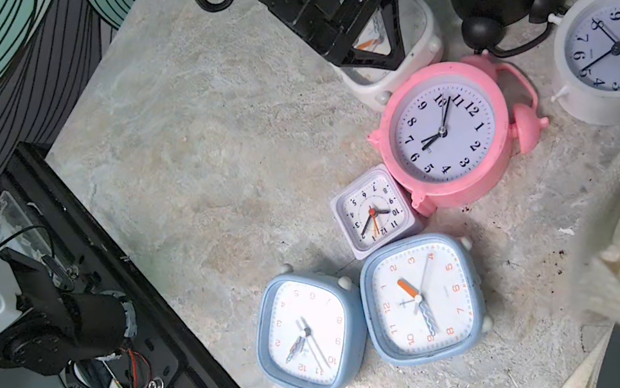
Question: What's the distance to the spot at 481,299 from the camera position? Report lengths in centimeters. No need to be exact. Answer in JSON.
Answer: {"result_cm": 32}

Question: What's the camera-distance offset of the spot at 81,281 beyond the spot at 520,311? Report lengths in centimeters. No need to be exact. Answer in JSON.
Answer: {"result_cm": 22}

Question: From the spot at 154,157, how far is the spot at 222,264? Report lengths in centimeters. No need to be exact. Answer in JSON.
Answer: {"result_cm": 16}

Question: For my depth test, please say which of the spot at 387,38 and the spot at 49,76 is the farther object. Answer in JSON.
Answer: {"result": "spot at 49,76"}

